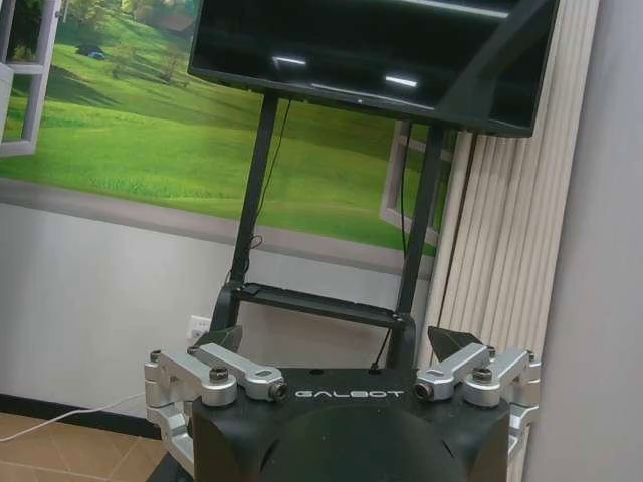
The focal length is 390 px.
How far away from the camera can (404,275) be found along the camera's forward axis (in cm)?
119.7

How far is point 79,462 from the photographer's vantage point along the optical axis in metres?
1.131

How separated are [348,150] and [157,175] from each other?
64.2 cm

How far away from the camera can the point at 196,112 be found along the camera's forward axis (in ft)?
4.285

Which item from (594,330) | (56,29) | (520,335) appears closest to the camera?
(594,330)

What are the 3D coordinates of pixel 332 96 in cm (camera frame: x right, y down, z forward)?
(4.1, -39.9, 107.1)

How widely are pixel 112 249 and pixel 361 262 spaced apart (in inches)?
32.83

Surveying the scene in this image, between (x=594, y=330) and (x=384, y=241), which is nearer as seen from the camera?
(x=594, y=330)

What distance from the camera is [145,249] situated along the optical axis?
1310 millimetres

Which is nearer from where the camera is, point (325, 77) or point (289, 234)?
point (325, 77)

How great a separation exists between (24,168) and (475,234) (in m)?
1.471

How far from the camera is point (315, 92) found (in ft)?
3.516

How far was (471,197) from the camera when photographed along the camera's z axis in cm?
119.9

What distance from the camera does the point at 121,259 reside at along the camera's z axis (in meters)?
1.309

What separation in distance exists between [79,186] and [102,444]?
2.742ft

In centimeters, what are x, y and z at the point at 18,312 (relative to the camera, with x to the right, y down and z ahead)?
(-99.7, 23.4, 130.2)

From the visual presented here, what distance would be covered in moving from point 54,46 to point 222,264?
0.907 metres

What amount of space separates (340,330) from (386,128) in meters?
0.701

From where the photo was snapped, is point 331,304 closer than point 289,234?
Yes

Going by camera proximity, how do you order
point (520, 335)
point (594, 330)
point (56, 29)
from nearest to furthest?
point (594, 330)
point (520, 335)
point (56, 29)

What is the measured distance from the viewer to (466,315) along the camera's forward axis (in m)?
1.193

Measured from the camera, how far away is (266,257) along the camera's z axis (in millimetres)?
1321

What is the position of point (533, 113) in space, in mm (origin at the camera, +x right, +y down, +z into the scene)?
(591, -353, 1067)
